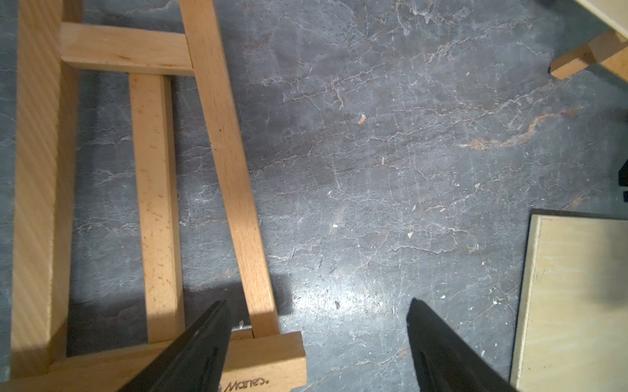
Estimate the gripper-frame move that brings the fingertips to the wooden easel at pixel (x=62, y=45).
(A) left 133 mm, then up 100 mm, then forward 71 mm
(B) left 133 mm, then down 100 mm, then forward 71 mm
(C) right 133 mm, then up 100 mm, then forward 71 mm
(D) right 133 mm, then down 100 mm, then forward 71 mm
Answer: A
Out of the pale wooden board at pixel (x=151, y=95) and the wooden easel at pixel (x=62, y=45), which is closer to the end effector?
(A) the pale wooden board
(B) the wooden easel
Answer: A
